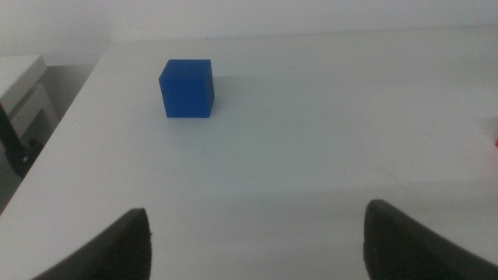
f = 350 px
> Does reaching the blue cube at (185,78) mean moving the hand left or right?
Left.
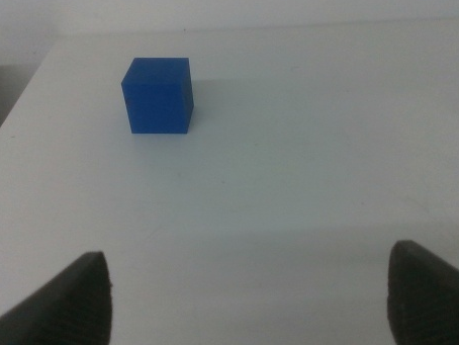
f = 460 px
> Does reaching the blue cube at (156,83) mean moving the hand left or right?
Left.
